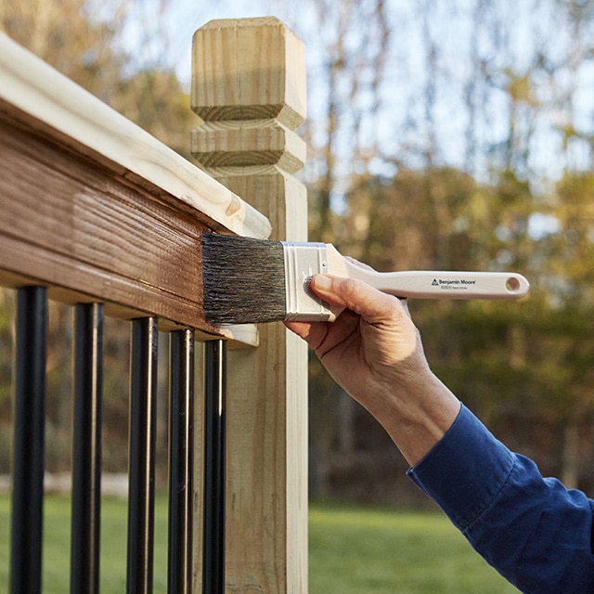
gripper opening for the blue sleeve cuff = 88 mm
distant one of the black metal baluster at (30, 440), the blue sleeve cuff = the blue sleeve cuff
the paintbrush length = 260 mm
estimated width of the paintbrush = 60 mm
range the wooden post at (271, 370) to the black metal baluster at (30, 440) = 415 mm
depth at the white brush handle at (434, 282) = 1195 mm
